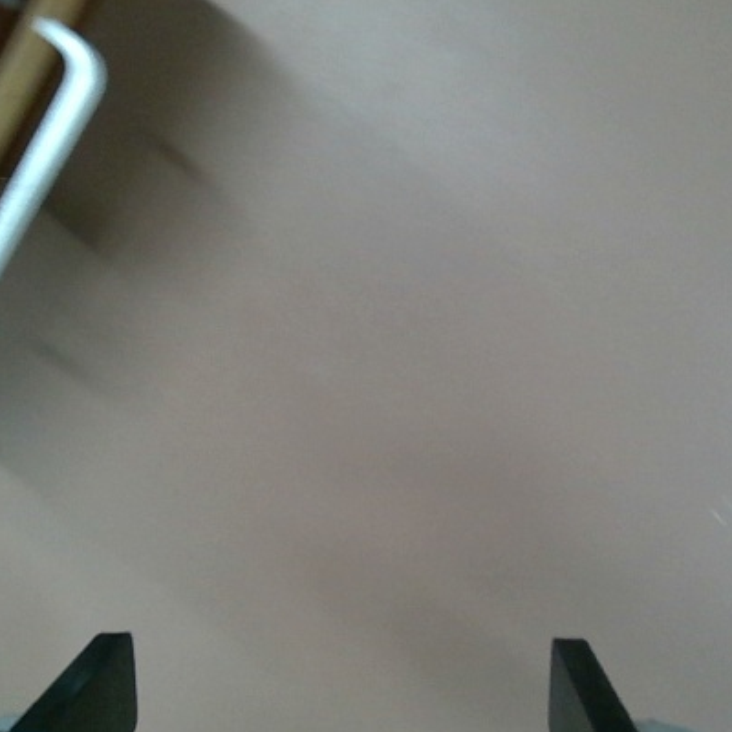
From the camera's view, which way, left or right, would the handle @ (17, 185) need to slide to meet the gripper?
Right
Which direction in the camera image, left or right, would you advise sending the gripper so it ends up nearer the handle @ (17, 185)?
Left
